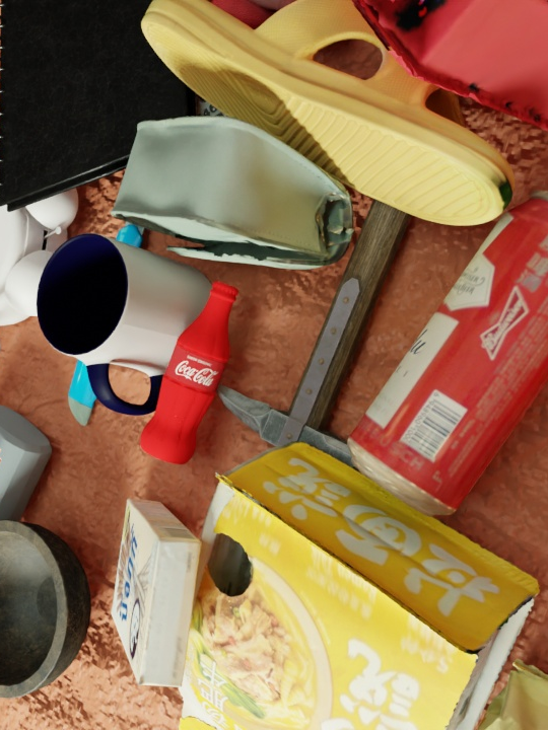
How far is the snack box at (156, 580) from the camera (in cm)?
57.2
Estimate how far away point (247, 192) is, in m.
0.527
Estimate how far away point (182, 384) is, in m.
0.583
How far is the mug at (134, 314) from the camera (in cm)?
61.8
